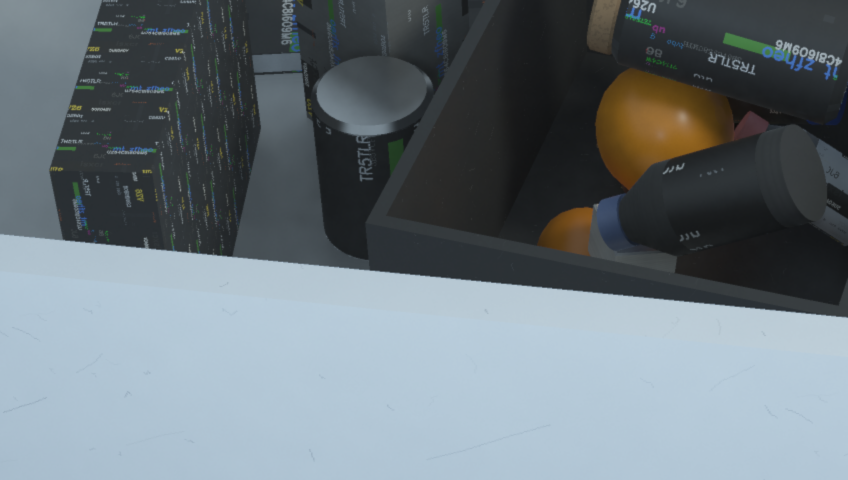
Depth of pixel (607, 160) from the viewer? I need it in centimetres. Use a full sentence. In this image, the depth of pixel (607, 160) is roughly 151 centimetres.
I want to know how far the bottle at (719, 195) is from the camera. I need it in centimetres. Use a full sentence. The distance between the lens and the bottle at (719, 195) is 137 centimetres.
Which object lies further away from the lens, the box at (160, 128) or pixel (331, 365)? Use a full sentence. Of the box at (160, 128) and pixel (331, 365), the one sitting further away is the box at (160, 128).
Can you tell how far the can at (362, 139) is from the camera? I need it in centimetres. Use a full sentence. From the viewpoint of this photo, the can at (362, 139) is 151 centimetres away.
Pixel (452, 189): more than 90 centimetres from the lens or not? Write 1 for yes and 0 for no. 1
